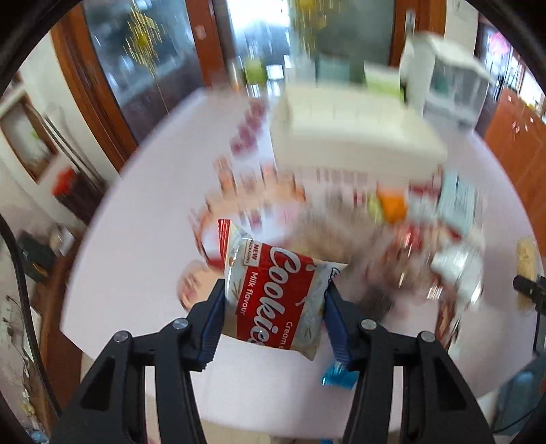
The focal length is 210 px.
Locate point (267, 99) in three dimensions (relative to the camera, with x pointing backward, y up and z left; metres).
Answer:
(-0.543, 0.394, 0.012)

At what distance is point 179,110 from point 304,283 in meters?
0.740

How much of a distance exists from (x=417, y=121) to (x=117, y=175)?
1.565 metres

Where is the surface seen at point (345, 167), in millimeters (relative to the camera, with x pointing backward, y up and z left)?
(-326, 107, -123)

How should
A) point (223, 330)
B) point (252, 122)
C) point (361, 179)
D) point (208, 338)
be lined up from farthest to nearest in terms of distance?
point (252, 122)
point (361, 179)
point (223, 330)
point (208, 338)

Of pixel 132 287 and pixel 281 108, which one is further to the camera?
pixel 281 108

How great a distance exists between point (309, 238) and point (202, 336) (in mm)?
193

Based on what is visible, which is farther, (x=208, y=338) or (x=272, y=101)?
(x=272, y=101)

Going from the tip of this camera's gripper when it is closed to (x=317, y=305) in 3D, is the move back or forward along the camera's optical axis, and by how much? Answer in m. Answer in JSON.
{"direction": "back", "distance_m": 0.035}

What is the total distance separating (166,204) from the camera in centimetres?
34.4

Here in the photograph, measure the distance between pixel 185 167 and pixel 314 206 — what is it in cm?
28.8

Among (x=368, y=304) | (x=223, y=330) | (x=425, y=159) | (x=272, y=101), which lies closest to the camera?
(x=223, y=330)

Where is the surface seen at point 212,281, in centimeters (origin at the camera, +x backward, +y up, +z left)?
(-26.2, -6.5, 7.7)

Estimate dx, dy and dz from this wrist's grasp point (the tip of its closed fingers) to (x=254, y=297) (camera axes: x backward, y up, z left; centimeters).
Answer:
(3.6, 0.4, 0.8)

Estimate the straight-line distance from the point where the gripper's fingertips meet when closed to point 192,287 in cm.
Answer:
17.0

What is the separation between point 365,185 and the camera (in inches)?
12.97

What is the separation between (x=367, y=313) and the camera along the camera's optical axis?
0.208 meters

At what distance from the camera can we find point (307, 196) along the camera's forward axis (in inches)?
12.78

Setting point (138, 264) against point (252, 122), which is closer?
point (138, 264)

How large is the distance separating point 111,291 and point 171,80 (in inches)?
34.16

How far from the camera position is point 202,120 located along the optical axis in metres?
0.508

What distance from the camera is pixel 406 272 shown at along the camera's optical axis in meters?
0.212

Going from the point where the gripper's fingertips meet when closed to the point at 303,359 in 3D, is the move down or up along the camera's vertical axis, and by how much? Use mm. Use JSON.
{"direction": "down", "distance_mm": 109}

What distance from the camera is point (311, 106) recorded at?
447 millimetres

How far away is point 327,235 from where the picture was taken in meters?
0.238

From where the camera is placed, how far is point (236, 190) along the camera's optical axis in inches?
13.54

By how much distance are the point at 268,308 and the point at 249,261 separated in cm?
2.5
